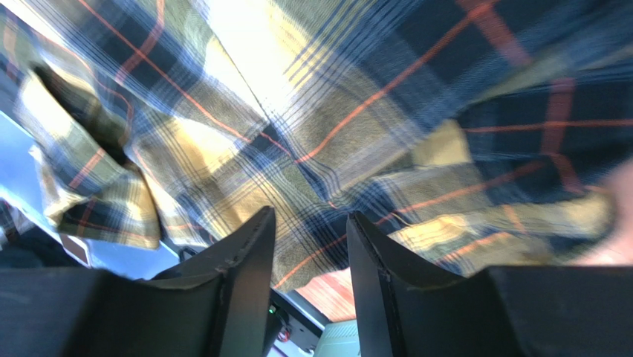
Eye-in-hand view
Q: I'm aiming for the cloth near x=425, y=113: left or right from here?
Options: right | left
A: right
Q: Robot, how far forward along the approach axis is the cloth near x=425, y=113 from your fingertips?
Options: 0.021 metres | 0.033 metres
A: 0.033 metres
